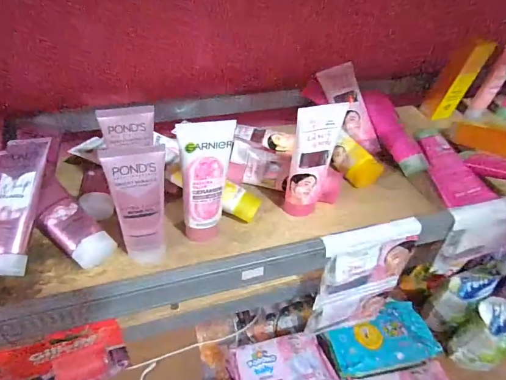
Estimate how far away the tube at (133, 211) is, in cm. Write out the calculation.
Edge pixels: (131, 146), (139, 262)
True size ≈ 11.8 cm
Size in the image = √((139 − 131)² + (262 − 146)²) = 116 px
Focal length ≈ 340 px
Distance = focal length × true size / size in the image = 340 × 11.8 / 116 = 34.6 cm
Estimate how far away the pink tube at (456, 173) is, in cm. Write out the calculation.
Edge pixels: (419, 132), (484, 202)
True size ≈ 14.5 cm
Size in the image = √((484 − 419)² + (202 − 132)²) = 96 px
Distance = focal length × true size / size in the image = 340 × 14.5 / 96 = 51.4 cm
